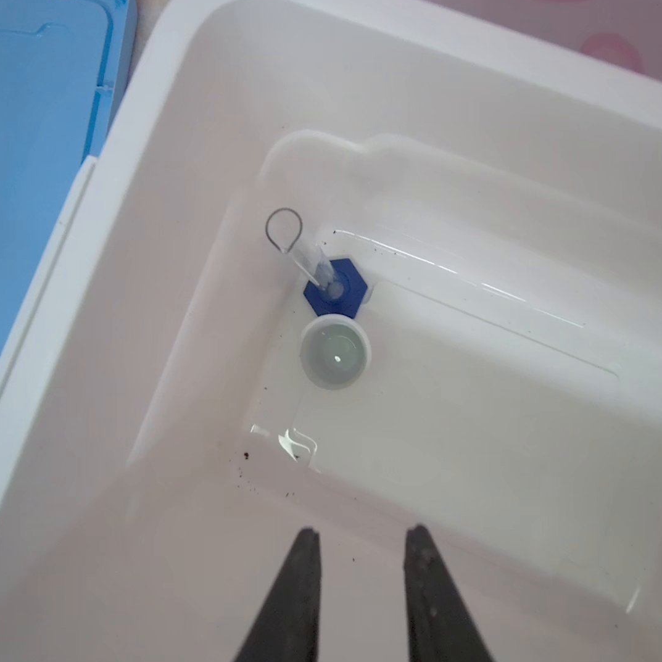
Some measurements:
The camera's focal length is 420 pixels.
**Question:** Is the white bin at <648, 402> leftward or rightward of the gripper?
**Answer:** right

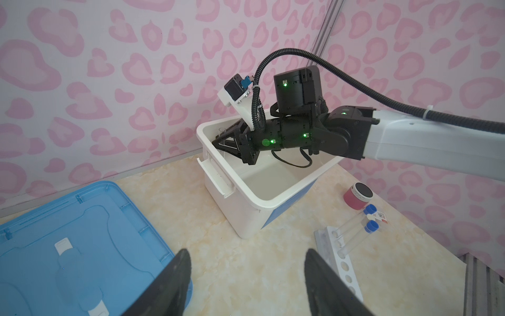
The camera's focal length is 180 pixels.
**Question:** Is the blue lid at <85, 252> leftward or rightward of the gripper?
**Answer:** left

